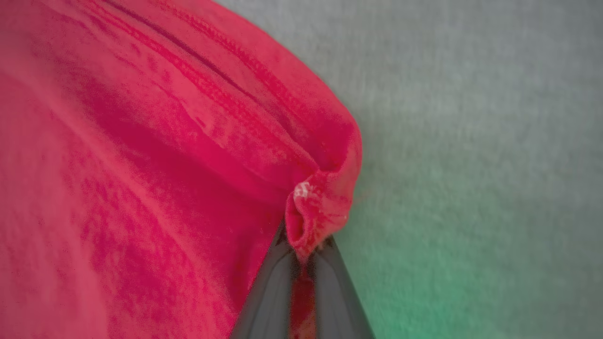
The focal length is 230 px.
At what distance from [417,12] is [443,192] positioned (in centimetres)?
7.9

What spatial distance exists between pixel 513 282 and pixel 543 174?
46 millimetres

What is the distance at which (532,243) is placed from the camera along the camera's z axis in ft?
0.296

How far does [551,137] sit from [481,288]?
6.8 cm

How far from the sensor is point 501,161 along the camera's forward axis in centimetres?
9.2

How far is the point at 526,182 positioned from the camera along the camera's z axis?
0.298 ft

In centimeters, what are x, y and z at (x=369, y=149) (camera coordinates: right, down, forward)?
(2.9, -0.8, 9.8)

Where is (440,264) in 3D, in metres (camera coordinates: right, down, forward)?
(0.057, 0.040, 0.094)

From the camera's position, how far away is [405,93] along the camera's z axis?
0.319 ft

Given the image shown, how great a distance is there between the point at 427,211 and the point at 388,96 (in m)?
0.050

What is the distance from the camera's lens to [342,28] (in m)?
0.102

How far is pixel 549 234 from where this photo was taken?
0.294ft

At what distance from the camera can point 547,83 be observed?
0.092 meters

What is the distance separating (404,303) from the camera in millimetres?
96

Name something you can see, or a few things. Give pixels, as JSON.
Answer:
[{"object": "garment", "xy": [320, 207]}]
